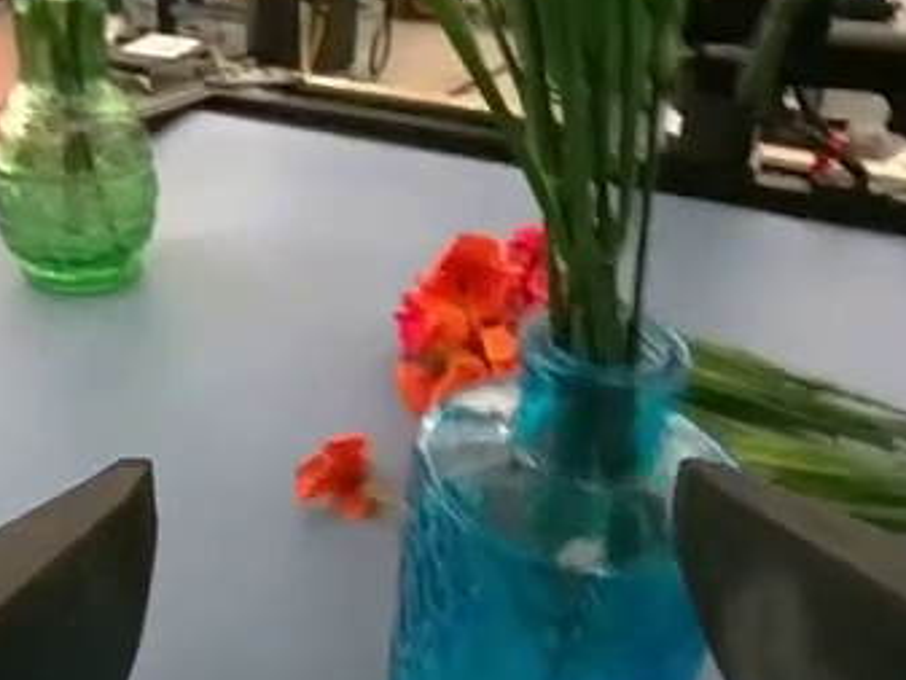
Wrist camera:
How far would my fingertips travel in a straight line to get to the green vase at pixel 73,189? No need to be exact. Spell it out.
thirty-one centimetres
Find the gripper displacement, left-right and up-down in the camera view, that aligns it with the blue vase at pixel 544,630. No need to be exact. Spell it out.
right: two centimetres, down: four centimetres
Still short of the blue vase at pixel 544,630 after the jaws advance 6 centimetres straight ahead? Answer yes or no.
no
